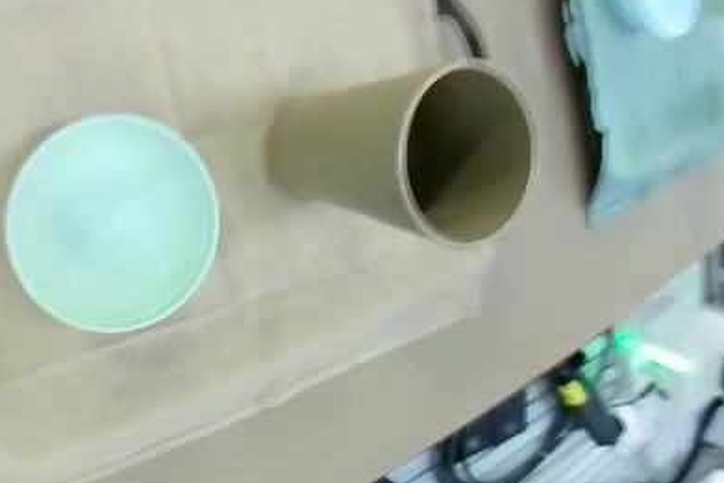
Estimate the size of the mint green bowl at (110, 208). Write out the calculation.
True size ≈ 12.2 cm
Edges: (112, 115), (112, 332)
Size in pixels = 332 − 115 = 217 px
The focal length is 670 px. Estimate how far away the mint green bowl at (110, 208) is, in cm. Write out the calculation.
Distance = focal length × true size / size in pixels = 670 × 12.2 / 217 = 37.7 cm
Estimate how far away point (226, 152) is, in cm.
42.3
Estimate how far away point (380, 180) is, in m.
0.31
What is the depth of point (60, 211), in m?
0.36
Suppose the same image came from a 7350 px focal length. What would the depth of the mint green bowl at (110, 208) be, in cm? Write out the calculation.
Distance = focal length × true size / size in pixels = 7350 × 12.2 / 217 = 413.2 cm
